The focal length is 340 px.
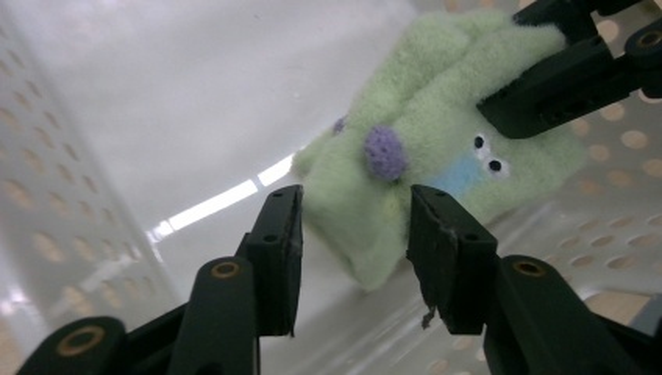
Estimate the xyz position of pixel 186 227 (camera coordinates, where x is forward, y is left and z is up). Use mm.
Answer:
(152, 65, -18)

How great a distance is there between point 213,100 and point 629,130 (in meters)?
0.192

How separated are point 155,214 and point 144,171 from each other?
0.83 inches

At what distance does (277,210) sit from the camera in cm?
8.8

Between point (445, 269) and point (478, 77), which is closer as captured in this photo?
point (445, 269)

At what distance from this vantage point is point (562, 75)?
10.0 centimetres

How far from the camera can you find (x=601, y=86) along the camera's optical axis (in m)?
0.098

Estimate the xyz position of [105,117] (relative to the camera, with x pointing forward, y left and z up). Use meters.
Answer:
(0.155, 0.104, 0.032)

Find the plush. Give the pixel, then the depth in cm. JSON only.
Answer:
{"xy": [437, 149], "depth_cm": 12.2}

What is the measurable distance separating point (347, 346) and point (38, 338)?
0.393 ft

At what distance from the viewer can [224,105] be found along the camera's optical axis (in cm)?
16.8

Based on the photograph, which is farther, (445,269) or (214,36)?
(214,36)

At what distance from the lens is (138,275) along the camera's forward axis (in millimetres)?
120

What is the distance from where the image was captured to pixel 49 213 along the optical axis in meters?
0.089

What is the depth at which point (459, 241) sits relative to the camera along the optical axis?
2.68 inches

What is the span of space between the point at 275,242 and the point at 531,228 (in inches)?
6.59

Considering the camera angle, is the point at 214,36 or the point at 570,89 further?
the point at 214,36

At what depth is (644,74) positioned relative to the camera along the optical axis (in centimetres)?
9.2
